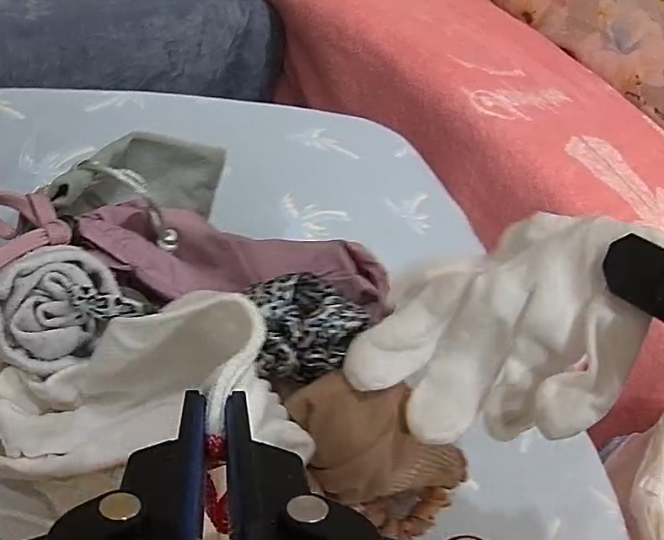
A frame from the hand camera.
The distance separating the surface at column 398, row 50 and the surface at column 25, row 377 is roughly 0.518m.
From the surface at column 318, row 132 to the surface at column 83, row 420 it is 0.323m.
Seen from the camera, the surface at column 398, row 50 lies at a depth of 0.543m.
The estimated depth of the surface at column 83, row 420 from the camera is 0.144m.
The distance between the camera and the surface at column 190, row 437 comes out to 0.098m.
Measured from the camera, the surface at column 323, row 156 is 0.397m away.
